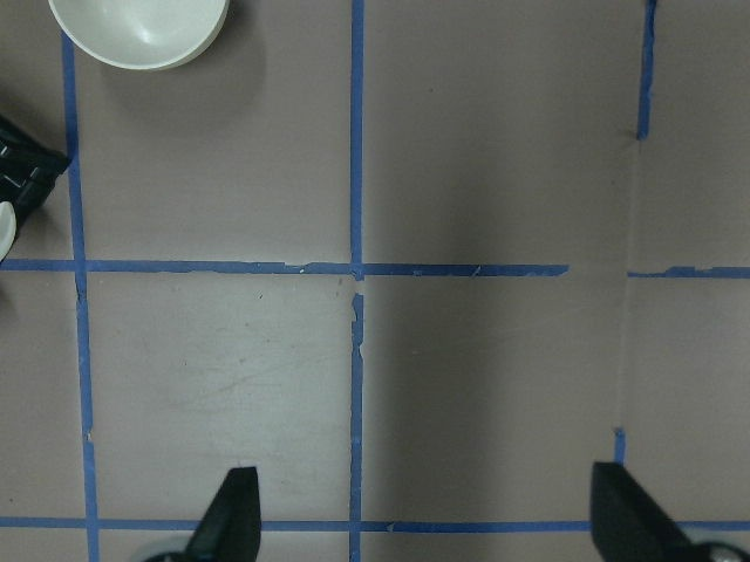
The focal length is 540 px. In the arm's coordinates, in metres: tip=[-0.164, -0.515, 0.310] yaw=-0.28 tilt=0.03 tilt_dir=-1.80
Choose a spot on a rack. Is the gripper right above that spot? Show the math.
Rack: pixel (26, 166)
Spot straight below the gripper: (391, 297)
Gap right in the picture ≈ -0.303 m
Gap up in the picture ≈ 0.118 m
Picture right, in the arm's axes = (cos(yaw), sin(yaw)) = (cos(-0.28), sin(-0.28)) = (0.961, -0.276)
Picture up, in the arm's axes = (-sin(yaw), cos(yaw)) = (0.276, 0.961)
Move = gap right · picture right + gap up · picture up = -0.303 · (0.961, -0.276) + 0.118 · (0.276, 0.961) = (-0.259, 0.197) m
Goal = tip + move = (-0.164, -0.515) + (-0.259, 0.197) = (-0.423, -0.318) m
Length of the move = √((-0.259)² + 0.197²) = 0.325 m
Lined up (within 0.02 m)? 0.325 ≥ 0.02, so no
